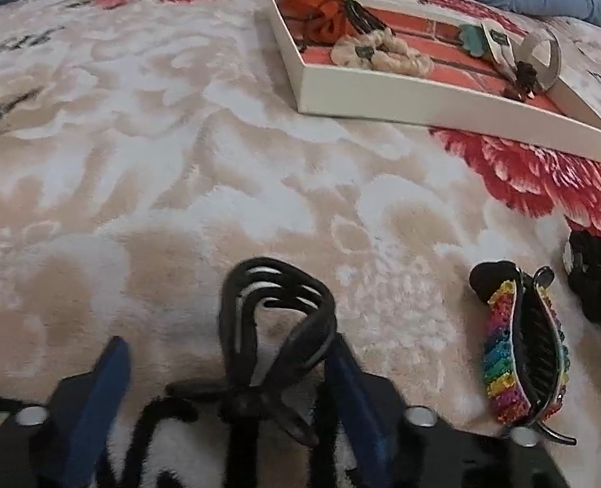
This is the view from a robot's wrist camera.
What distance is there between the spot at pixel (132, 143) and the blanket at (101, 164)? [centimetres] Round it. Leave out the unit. 2
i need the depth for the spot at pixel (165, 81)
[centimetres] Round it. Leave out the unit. 24
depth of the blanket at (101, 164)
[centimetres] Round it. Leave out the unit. 18
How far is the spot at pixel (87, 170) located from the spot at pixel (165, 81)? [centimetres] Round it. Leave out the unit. 11
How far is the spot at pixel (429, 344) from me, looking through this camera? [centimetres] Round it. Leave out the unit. 15
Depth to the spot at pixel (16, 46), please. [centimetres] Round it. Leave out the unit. 30
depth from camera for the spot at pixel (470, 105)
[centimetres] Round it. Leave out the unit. 24
